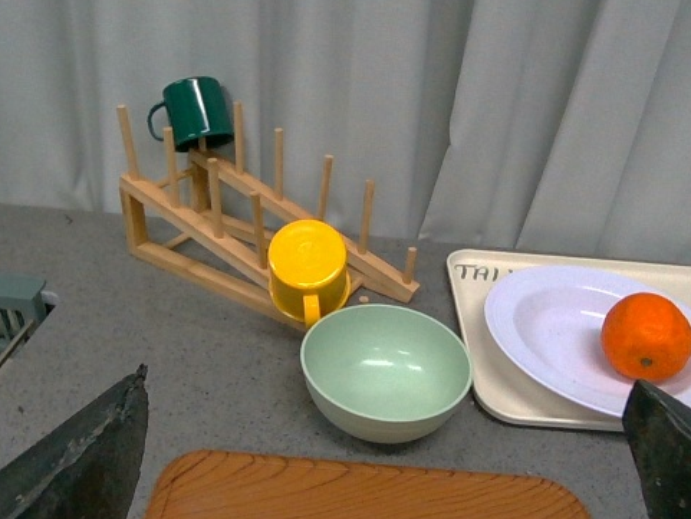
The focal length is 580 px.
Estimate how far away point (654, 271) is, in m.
0.71
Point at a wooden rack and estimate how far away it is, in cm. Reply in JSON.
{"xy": [211, 226], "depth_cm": 58.8}
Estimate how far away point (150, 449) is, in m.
0.44
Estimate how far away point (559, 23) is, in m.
0.60
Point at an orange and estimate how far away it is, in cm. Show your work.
Position in the image: (647, 334)
Opposite edges: (614, 305), (679, 370)
Size in pixels = √((679 - 614)² + (370 - 305)²) = 92 px
True size ≈ 7.8 cm
Distance from the camera = focal length · true size / size in pixels = 580 · 7.8 / 92 = 49.2 cm
